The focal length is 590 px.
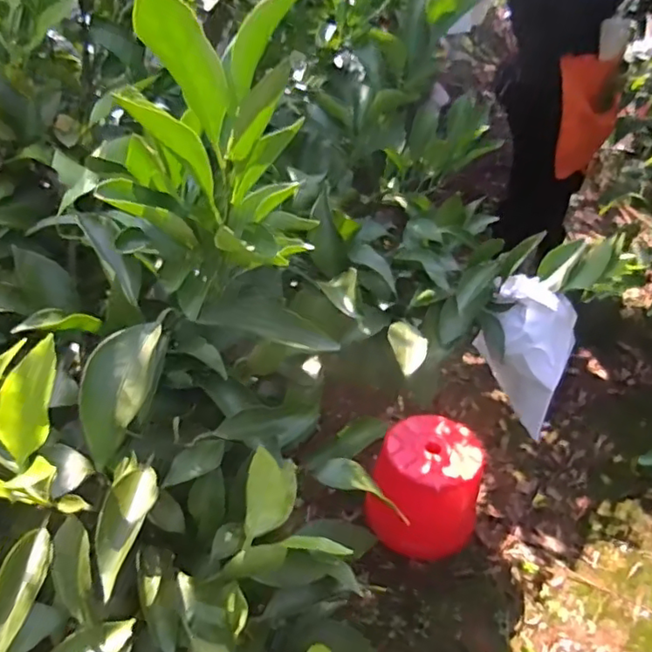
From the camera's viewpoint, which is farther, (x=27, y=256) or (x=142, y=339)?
(x=27, y=256)

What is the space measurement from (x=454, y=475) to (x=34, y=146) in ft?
3.932

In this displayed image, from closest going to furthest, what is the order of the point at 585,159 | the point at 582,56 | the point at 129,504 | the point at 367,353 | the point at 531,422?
1. the point at 129,504
2. the point at 367,353
3. the point at 531,422
4. the point at 582,56
5. the point at 585,159

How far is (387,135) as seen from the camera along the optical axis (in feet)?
2.054

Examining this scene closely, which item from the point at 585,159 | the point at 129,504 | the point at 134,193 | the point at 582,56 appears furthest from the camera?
the point at 585,159

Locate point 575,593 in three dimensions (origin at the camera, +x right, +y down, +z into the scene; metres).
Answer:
(0.598, 0.646, 1.403)

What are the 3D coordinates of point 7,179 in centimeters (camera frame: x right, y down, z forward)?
(-25.4, -11.6, 46.7)

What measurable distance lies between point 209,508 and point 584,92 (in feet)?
5.746

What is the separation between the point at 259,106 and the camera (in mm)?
246

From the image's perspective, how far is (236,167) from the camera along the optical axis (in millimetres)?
263

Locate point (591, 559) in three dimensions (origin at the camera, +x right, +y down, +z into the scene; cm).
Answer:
(65.7, 58.3, 145.7)

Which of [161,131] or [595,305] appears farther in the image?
[595,305]

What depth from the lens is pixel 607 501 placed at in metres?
1.572

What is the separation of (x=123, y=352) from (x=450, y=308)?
1.003ft

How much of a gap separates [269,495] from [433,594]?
47.76 inches

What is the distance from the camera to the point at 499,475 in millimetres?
1704

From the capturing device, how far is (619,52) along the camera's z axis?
1663 millimetres

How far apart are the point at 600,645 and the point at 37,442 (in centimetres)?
143.8

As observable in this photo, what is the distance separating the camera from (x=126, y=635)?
1.006ft

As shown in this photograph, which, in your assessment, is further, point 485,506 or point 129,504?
point 485,506

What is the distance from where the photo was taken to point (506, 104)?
1.841 metres

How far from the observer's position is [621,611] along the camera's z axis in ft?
4.404

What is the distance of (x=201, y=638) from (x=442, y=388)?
1.720 metres
